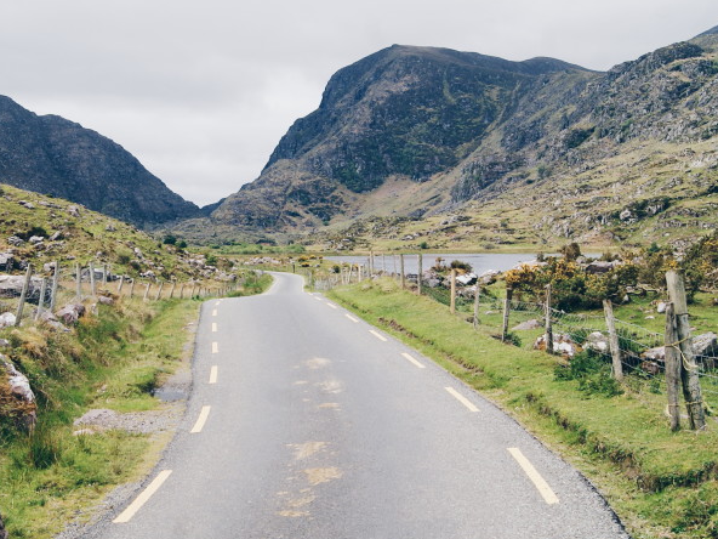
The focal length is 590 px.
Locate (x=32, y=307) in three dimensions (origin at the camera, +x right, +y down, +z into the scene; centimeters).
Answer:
(-1003, 118, 1690)

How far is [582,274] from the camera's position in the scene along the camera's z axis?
103 feet

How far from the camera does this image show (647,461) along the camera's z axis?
26.6 feet

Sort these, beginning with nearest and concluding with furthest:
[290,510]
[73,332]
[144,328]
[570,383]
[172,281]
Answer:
[290,510] → [570,383] → [73,332] → [144,328] → [172,281]

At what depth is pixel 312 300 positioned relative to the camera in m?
34.5

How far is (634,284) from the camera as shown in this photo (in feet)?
98.1

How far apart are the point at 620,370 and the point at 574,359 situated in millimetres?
1240

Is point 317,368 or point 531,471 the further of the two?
point 317,368

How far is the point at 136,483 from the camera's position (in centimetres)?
794

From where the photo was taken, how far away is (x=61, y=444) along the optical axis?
8.92 m

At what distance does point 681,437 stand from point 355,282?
39223mm

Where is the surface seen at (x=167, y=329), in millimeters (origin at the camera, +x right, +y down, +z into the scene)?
(-7661, 2410, 22693)

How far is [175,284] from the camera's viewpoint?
1757 inches

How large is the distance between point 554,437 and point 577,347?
24.1ft

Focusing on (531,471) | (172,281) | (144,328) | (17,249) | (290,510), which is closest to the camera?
(290,510)

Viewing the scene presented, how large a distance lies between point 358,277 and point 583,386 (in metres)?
35.1

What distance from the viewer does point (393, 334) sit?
70.4ft

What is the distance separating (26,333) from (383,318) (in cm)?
1491

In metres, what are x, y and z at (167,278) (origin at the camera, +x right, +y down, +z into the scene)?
(-17.08, 0.84, 50.63)

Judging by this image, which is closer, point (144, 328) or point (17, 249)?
point (144, 328)

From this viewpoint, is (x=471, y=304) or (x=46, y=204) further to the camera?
(x=46, y=204)

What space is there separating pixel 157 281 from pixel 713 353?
39743 mm

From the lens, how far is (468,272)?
44380mm
